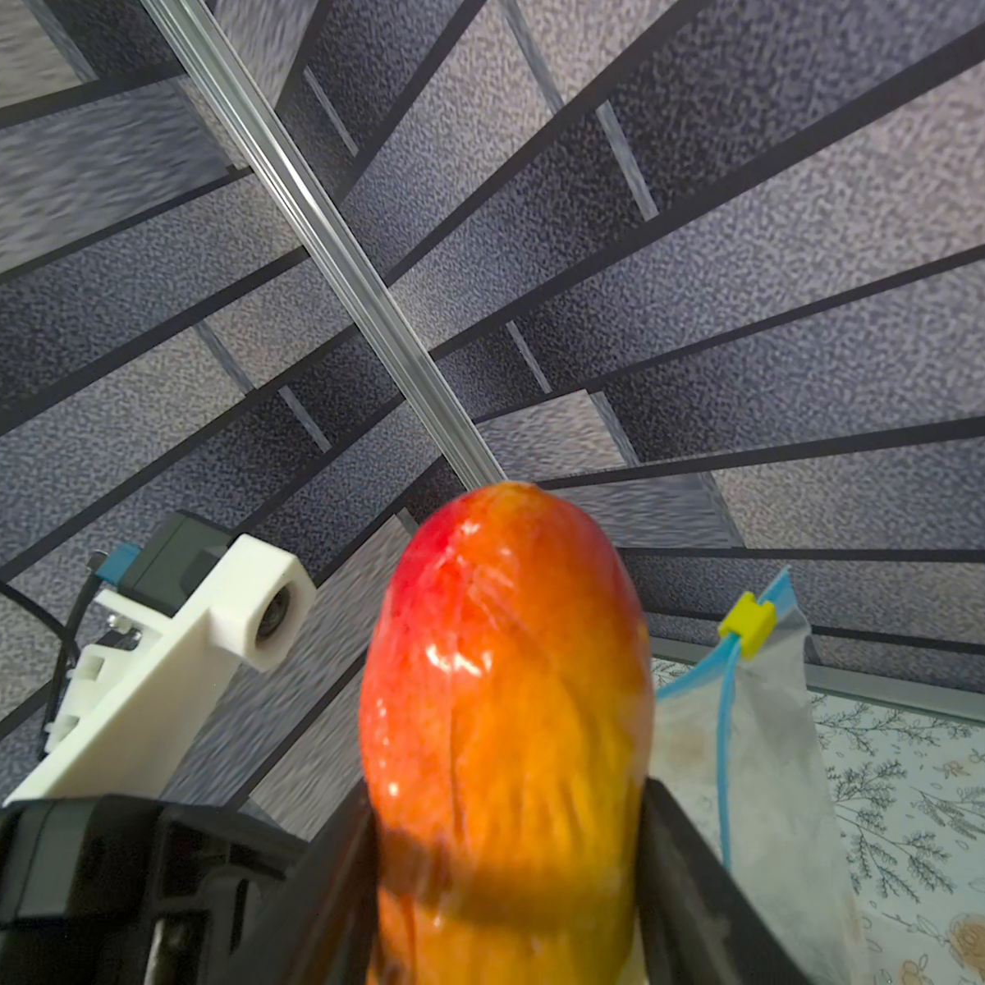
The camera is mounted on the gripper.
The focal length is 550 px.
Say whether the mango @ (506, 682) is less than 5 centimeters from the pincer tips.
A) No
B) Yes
B
